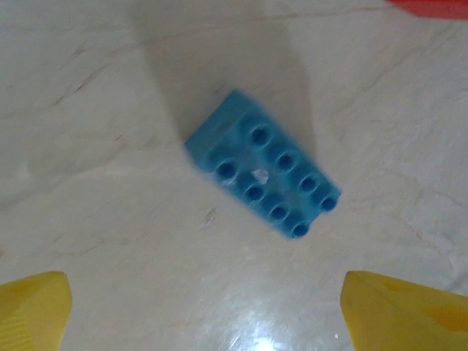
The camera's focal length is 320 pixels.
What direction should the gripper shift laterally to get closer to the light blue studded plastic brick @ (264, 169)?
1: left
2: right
2
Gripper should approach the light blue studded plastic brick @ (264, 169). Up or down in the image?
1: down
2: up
2
